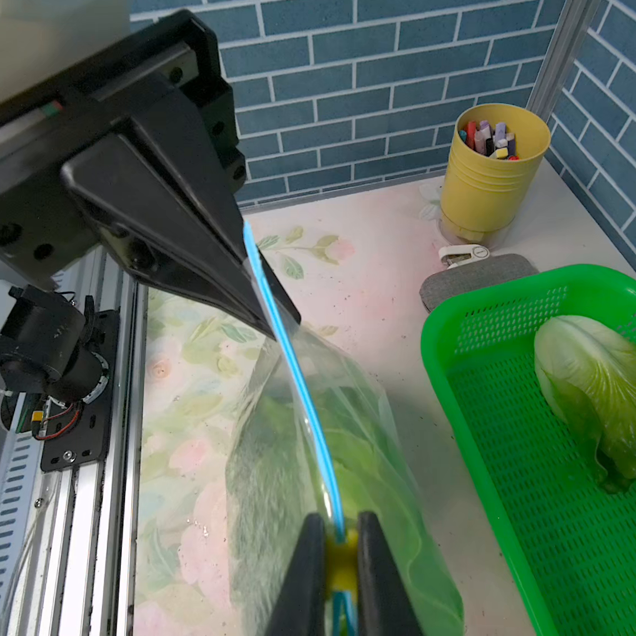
**If the robot turns its camera a little to the right, does the yellow cup move toward the middle of the view? Format: JSON**
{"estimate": "yes"}

**To back away from the yellow cup, should the gripper move toward the right or left side of the image? Format: JSON**
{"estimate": "left"}

